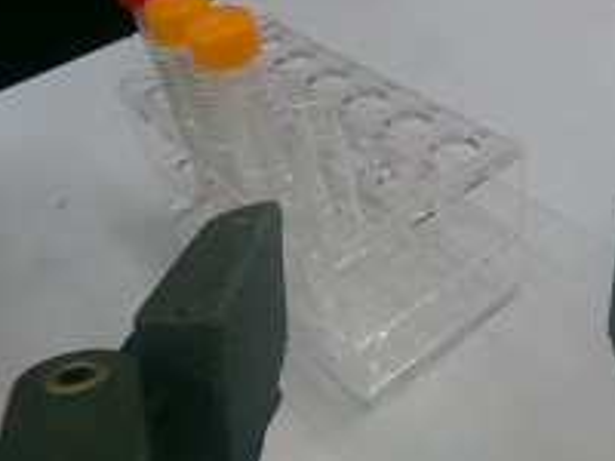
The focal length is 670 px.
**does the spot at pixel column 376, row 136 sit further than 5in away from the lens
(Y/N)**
Y

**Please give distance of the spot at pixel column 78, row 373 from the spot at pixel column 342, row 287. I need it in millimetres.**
129mm

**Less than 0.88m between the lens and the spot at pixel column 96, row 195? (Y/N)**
Y

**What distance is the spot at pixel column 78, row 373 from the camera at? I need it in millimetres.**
73mm

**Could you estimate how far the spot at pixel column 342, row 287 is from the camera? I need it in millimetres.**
198mm

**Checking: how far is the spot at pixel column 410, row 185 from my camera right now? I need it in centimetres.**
21cm

